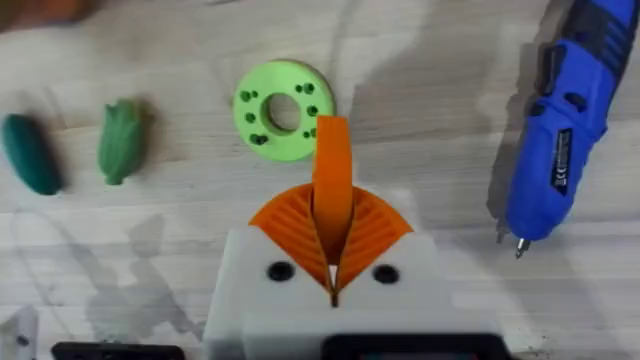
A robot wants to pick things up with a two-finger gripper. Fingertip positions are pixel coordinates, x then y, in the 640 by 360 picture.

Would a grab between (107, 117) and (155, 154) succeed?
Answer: Yes

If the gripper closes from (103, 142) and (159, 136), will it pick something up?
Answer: Yes

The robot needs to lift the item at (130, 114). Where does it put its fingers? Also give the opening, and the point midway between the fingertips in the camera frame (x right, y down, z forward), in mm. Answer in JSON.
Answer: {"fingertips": [[98, 136], [160, 161]], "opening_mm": 70, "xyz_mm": [-200, -26, 375]}

